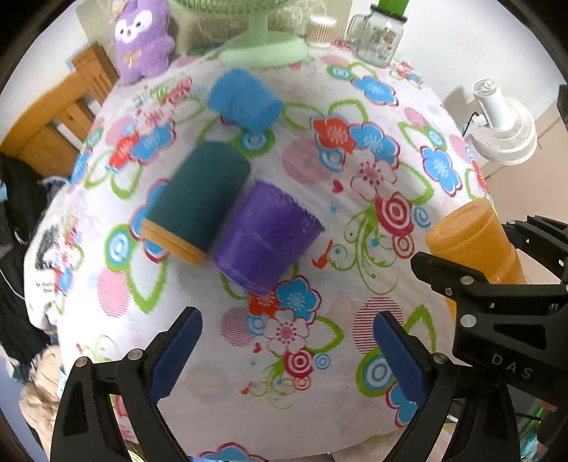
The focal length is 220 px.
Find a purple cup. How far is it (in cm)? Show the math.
Position in the image: (264, 235)
Edge pixels: (227, 275), (293, 198)
Span in pixels = sqrt((293 - 227)^2 + (275 - 198)^2) = 101 px
True span ≈ 7.1 cm
Depth = focal length * true span / span in pixels = 220 * 7.1 / 101 = 15.5 cm
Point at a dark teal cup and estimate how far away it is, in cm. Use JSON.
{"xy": [198, 199], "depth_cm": 16.4}
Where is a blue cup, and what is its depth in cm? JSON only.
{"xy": [244, 101], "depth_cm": 19.6}
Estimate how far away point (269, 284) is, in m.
0.166
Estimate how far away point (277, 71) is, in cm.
28.0
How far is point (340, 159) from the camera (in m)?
0.237
